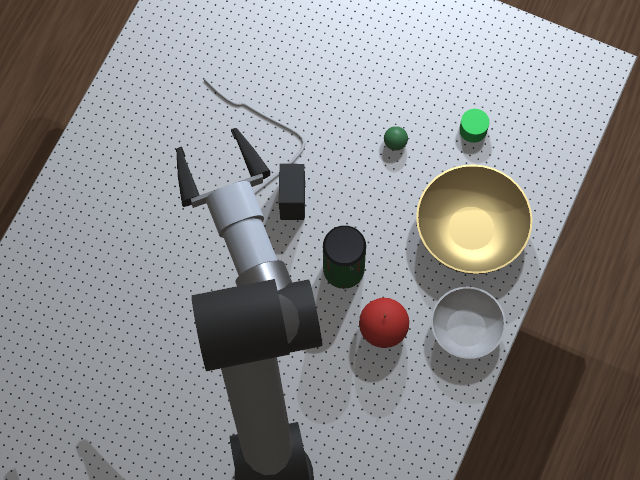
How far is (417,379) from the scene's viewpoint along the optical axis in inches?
82.92

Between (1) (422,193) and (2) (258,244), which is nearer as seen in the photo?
(2) (258,244)

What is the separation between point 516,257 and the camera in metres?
2.12

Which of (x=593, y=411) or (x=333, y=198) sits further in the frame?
(x=593, y=411)

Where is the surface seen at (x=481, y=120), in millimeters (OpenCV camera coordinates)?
(263, -195, 2212)

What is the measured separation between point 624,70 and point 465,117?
29.3 cm

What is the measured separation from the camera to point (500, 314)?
6.917 feet

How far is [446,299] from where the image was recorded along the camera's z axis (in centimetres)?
212.2

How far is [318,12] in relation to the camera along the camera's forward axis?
2318 mm

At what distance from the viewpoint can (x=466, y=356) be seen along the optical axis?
208.5 centimetres

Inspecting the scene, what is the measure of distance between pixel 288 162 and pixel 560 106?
46.3cm

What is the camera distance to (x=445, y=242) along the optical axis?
217.4cm

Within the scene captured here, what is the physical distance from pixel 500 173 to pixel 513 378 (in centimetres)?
81.9

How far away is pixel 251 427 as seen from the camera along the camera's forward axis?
1.73 meters

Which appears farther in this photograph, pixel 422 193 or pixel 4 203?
pixel 4 203

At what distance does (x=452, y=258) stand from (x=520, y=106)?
297 millimetres

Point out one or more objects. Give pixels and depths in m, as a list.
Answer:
- bowl (474, 219): 2.188 m
- ball (395, 138): 2.198 m

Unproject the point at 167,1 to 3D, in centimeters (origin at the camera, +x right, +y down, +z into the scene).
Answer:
(-26.2, -40.9, 232.7)
